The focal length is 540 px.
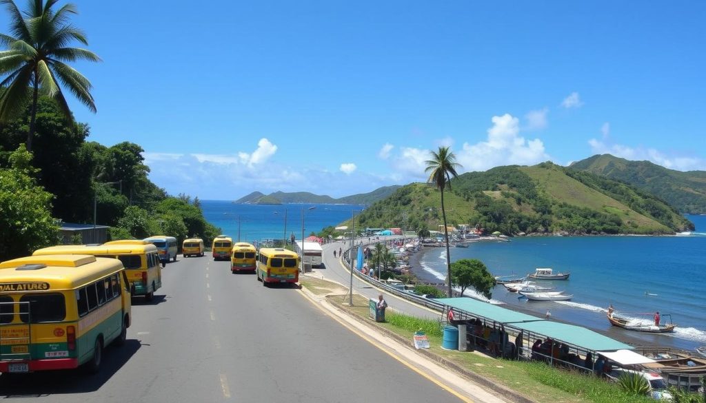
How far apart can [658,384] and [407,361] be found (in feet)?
38.1

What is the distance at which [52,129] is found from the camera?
48.9 meters

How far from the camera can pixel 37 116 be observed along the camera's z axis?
48.1m

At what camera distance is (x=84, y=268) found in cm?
1250

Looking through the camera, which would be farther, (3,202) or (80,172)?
(80,172)

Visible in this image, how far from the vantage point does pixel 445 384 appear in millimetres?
12188

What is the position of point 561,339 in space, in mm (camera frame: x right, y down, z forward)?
(6290, 4159, 16250)

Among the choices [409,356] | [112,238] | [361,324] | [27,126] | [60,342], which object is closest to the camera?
[60,342]

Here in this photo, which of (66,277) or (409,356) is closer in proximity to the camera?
(66,277)

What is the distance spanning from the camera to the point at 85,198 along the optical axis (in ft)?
182

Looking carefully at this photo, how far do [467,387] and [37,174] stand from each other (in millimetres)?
46049

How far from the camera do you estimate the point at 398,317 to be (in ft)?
73.4

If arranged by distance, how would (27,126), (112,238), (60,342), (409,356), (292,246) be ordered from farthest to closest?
(292,246) > (112,238) > (27,126) > (409,356) > (60,342)

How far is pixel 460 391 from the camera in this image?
11547mm

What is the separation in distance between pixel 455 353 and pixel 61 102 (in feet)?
83.6

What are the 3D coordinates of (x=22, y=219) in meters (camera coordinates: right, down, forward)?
(-13.47, 0.73, 21.95)

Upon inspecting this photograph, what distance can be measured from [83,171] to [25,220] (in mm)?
35416

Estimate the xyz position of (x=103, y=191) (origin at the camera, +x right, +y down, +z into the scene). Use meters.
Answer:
(-32.96, -1.27, 71.06)

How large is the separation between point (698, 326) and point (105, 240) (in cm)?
6532

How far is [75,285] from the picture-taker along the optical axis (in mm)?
11203

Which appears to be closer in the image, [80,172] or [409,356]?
[409,356]

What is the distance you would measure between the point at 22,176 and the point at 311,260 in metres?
37.5

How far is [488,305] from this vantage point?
20.7 m
